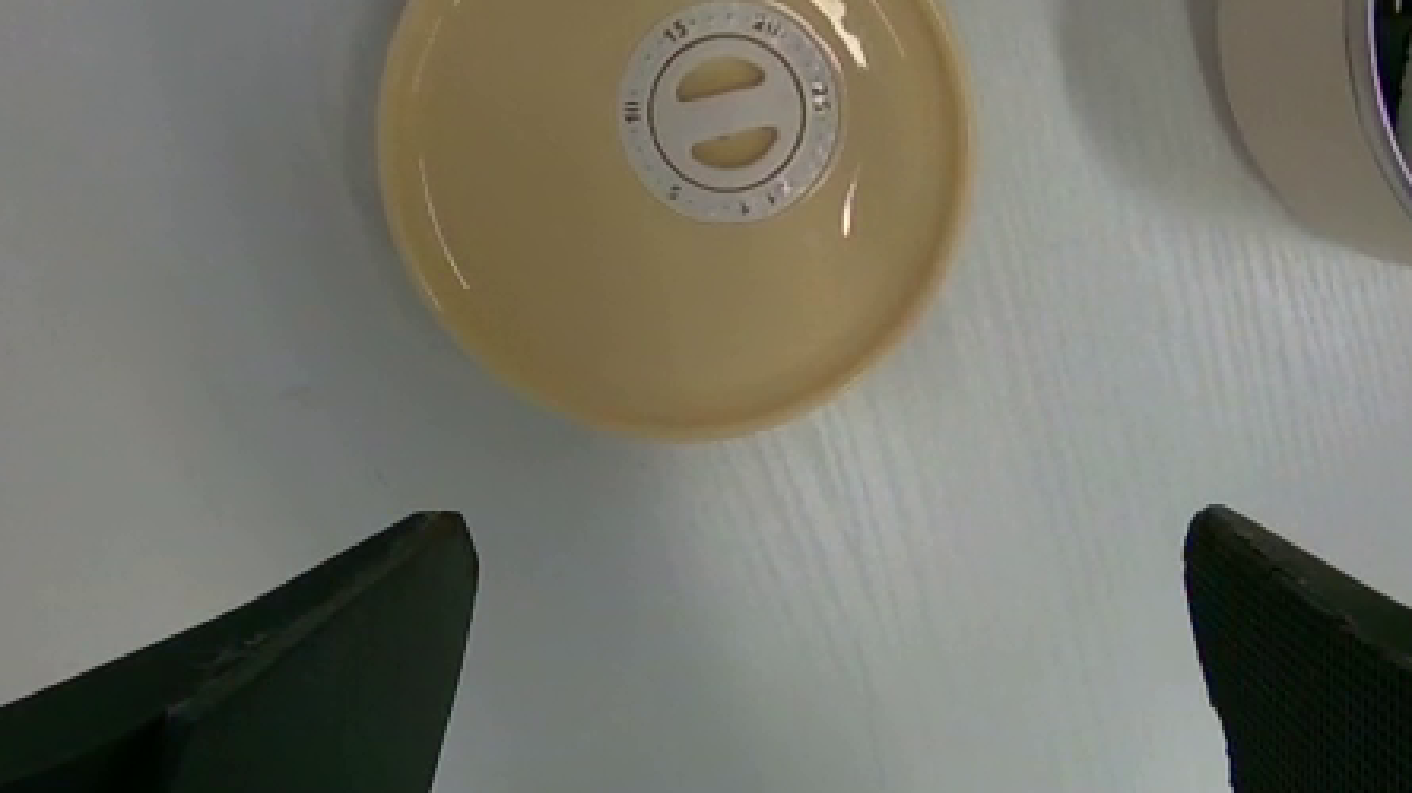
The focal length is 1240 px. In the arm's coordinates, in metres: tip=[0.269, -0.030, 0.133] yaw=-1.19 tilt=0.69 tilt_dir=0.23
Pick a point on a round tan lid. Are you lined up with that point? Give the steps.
Round tan lid: at (677, 103)
Where the gripper would land if it went straight down: (758, 373)
Error right in the image ≈ -0.015 m
Error up in the image ≈ 0.054 m
Image right, in the arm's axes = (cos(yaw), sin(yaw)) = (cos(-1.19), sin(-1.19)) = (0.372, -0.928)
Image up, in the arm's axes = (-sin(yaw), cos(yaw)) = (0.928, 0.372)
Move = error right × image right + error up × image up = -0.015 × (0.372, -0.928) + 0.054 × (0.928, 0.372) = (0.045, 0.034) m
New position = tip + move = (0.269, -0.030) + (0.045, 0.034) = (0.314, 0.004) m
Distance to move = √(0.045² + 0.034²) = 0.056 m
Lined up (within 0.02 m)? 0.056 ≥ 0.02, so no
